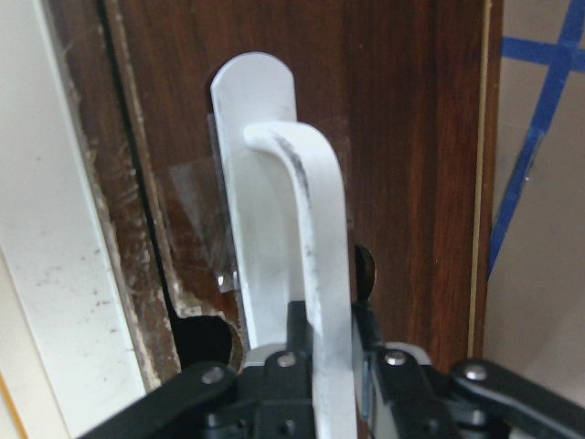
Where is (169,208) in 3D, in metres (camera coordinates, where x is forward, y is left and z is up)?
(0.139, 0.042, 0.003)

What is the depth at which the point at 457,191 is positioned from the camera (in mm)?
230

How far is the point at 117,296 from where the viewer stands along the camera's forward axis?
0.470ft

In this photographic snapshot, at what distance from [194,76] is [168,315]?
0.266 feet

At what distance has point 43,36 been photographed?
0.114 meters

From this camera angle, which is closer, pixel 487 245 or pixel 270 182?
pixel 270 182

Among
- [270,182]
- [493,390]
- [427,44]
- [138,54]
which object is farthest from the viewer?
[427,44]

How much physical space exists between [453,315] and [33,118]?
9.13 inches

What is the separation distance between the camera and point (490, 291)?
26.8 centimetres

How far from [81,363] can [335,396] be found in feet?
0.283

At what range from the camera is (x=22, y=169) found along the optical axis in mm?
120

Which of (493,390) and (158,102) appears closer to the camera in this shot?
(493,390)

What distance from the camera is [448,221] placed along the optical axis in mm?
231

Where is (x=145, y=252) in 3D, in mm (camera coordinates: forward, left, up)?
(139, 50, -11)

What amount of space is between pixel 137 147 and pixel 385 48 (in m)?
0.110

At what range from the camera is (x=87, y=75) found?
0.118 meters

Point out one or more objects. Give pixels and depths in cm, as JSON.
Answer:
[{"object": "white bar handle", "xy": [314, 230], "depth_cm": 12.8}]

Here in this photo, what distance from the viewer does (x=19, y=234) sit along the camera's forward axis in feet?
0.407
